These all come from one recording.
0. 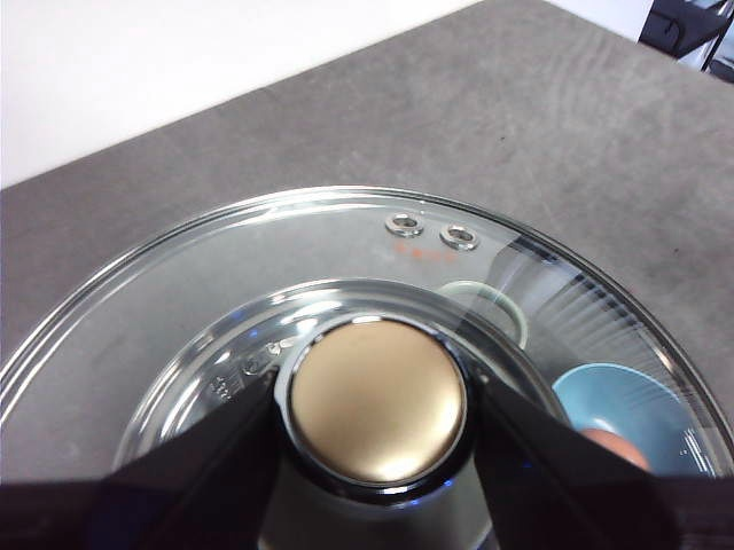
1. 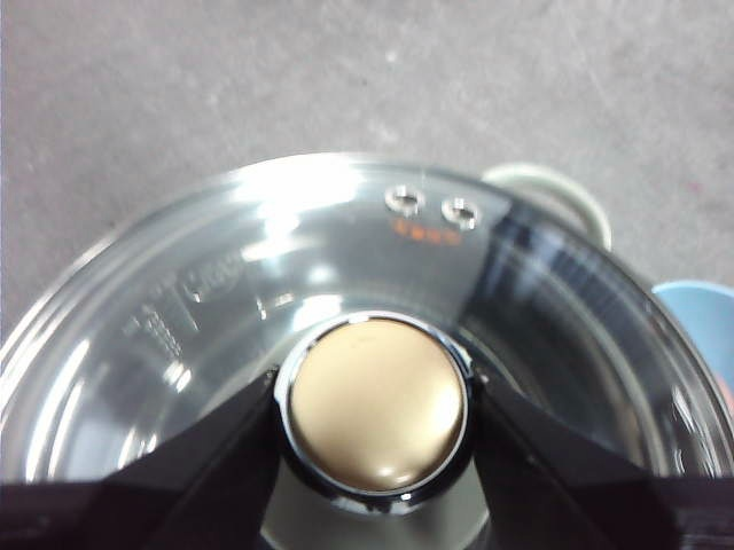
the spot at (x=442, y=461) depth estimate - 10.0cm
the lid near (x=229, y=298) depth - 21.1cm
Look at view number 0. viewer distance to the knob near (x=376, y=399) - 10.6cm
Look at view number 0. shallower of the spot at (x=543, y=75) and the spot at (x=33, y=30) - The spot at (x=33, y=30)
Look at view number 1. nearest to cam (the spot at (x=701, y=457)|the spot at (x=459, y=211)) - The spot at (x=701, y=457)
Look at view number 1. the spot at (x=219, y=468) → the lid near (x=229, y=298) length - 13.3cm
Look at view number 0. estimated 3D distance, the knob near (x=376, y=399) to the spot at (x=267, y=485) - 2.9cm
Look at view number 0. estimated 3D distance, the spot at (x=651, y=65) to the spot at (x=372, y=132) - 45.1cm
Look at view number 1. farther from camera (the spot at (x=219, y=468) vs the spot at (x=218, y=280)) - The spot at (x=218, y=280)
